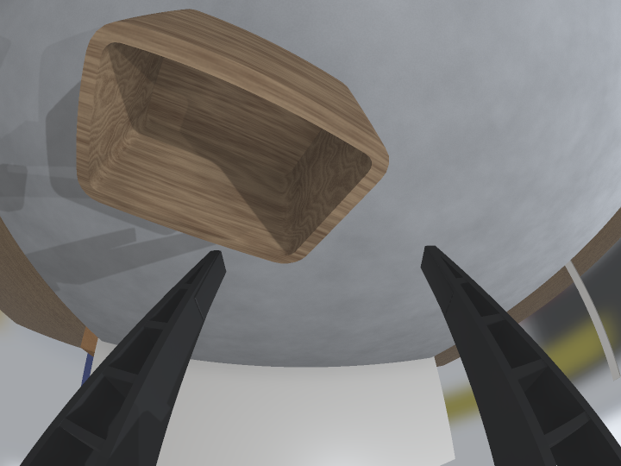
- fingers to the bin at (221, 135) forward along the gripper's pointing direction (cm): 4.6
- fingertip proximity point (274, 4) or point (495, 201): point (274, 4)
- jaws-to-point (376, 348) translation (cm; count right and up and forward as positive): +12.0, -36.5, +21.9
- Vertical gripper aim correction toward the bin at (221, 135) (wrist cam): up
